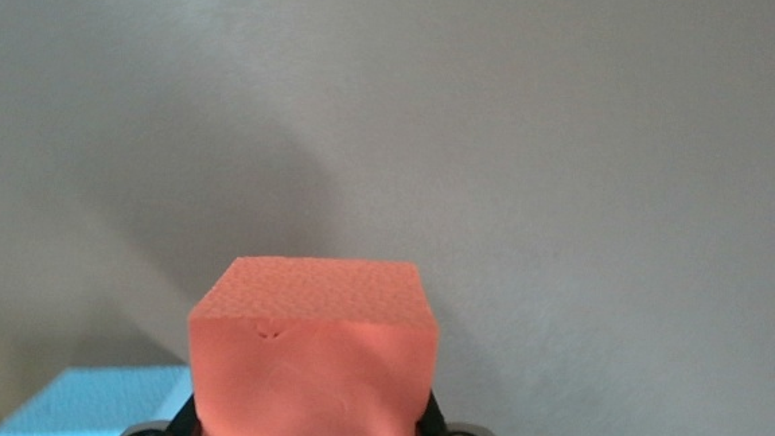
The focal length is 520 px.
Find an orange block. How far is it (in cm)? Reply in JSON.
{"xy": [312, 351], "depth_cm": 12.2}
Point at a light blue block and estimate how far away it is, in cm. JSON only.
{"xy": [89, 405], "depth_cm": 21.3}
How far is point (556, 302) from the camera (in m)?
0.248
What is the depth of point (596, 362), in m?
0.252
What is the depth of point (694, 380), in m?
0.254
